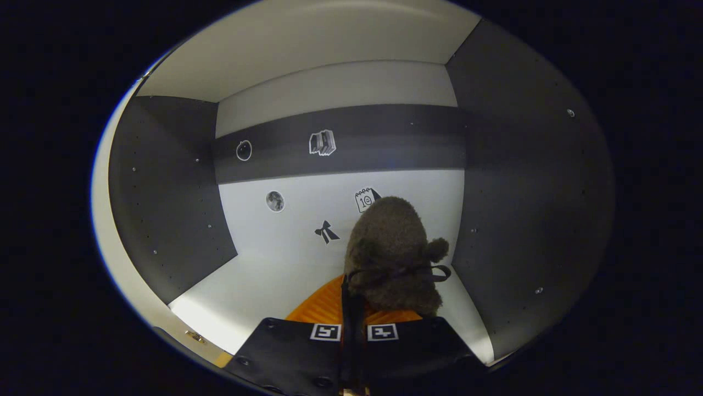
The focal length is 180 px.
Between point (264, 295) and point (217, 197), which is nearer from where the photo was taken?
point (264, 295)

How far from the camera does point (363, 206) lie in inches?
11.37

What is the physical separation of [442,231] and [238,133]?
1.495 ft

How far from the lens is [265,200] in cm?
31.0

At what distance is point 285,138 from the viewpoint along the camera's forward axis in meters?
0.274

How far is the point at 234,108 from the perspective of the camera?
265mm

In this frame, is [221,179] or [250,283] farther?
[221,179]

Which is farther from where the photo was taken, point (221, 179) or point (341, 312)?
point (221, 179)

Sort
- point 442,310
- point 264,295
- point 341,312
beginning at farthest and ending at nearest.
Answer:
point 264,295
point 442,310
point 341,312

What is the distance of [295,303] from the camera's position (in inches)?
8.98

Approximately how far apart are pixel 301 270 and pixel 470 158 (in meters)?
0.390

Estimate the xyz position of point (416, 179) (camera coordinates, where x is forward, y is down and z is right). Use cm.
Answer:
(26.5, -4.2, 10.3)

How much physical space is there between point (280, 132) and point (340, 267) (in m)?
0.316

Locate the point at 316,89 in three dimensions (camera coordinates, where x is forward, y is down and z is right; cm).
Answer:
(24.3, -22.5, -6.3)

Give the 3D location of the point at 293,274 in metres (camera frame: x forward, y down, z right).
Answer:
(0.313, 0.167, -0.119)

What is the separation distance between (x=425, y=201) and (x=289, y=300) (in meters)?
0.297

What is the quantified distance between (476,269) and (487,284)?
1.55 inches

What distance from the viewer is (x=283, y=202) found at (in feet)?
1.005

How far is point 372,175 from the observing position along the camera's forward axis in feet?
0.896

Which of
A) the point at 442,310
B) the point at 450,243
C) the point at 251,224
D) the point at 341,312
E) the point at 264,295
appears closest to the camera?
the point at 341,312

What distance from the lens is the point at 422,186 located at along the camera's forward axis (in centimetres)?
26.7

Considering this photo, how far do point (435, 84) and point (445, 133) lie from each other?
0.108 meters

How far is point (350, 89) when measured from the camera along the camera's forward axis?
0.238 m
